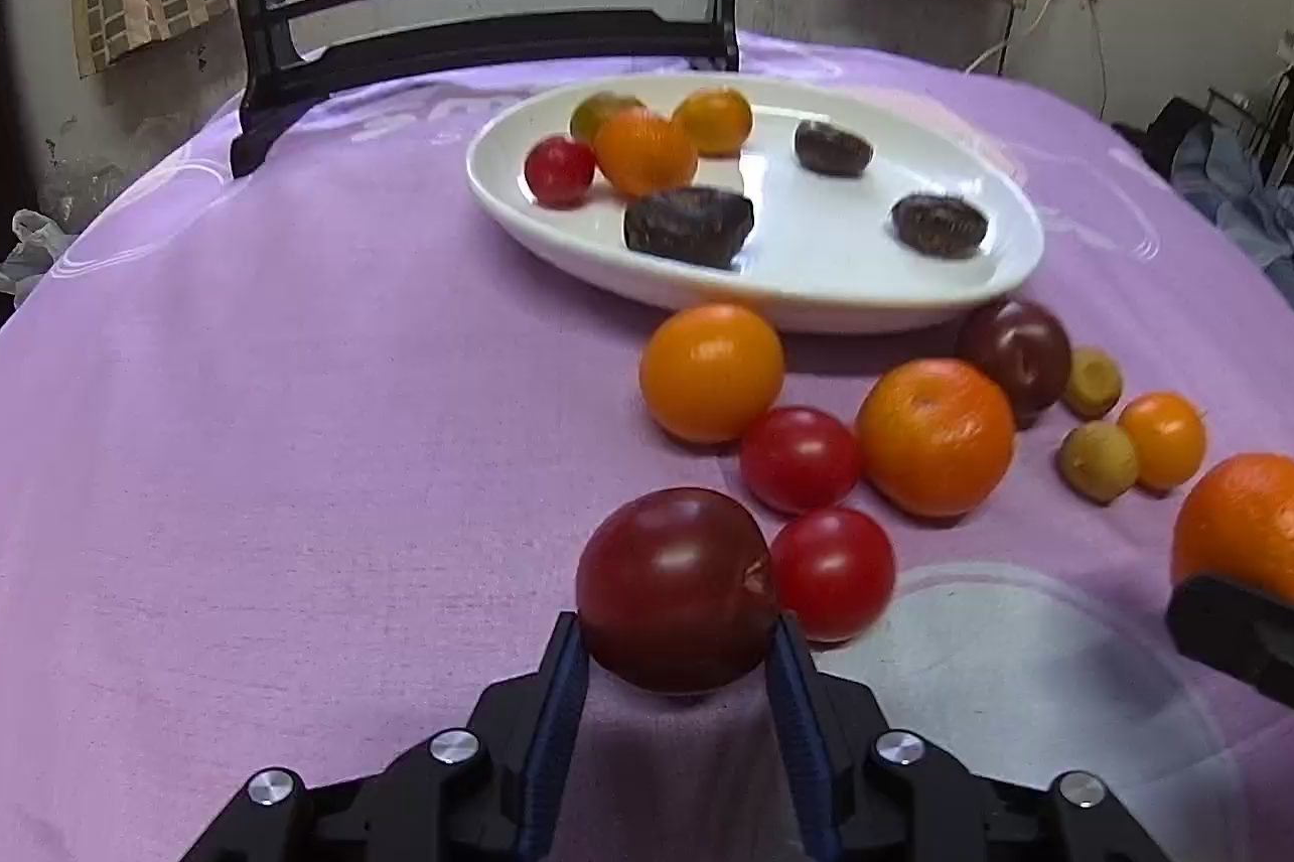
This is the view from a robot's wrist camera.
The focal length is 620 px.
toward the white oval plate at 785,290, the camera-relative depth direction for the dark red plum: farther
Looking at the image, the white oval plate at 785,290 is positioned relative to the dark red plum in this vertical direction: up.
